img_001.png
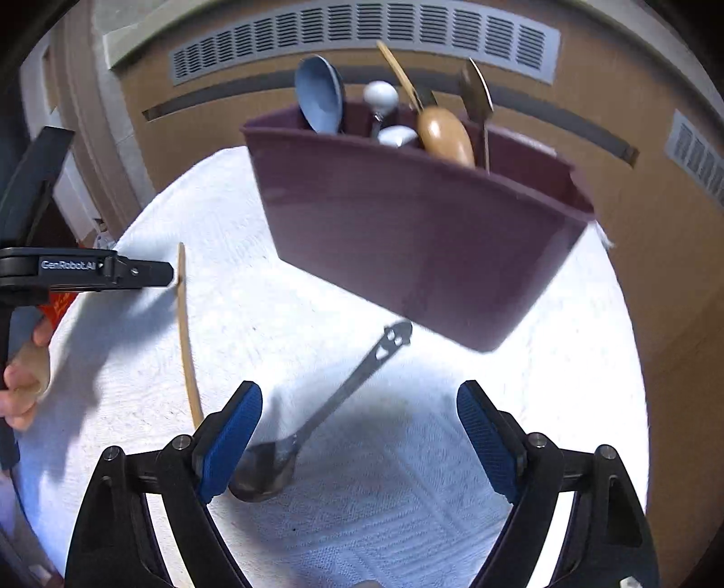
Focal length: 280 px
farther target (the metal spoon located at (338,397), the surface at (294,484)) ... The metal spoon located at (338,397).
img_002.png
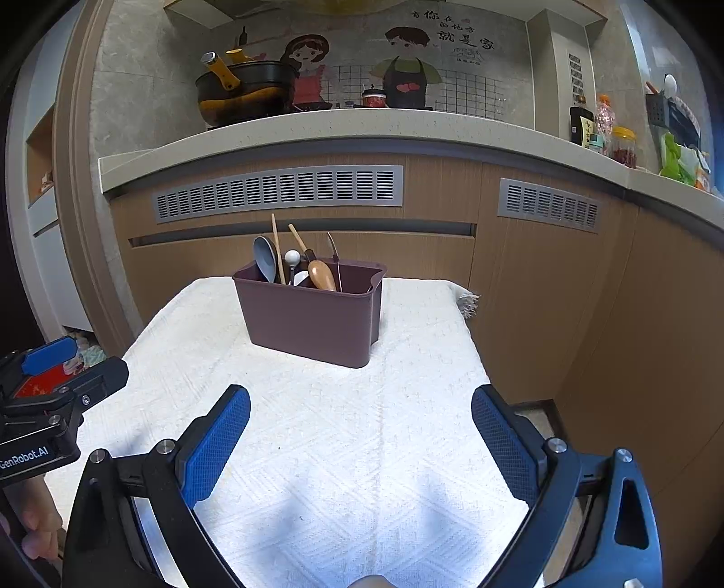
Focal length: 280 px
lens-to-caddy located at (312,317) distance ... 31.7 centimetres.
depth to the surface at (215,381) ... 30.9 centimetres.
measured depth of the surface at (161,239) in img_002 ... 57.0 centimetres.
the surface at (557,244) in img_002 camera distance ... 49.5 centimetres.
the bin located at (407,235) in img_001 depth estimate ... 12.2 centimetres.
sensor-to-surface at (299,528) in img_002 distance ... 16.7 centimetres.
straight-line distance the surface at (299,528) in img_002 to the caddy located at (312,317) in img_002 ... 22.3 centimetres.
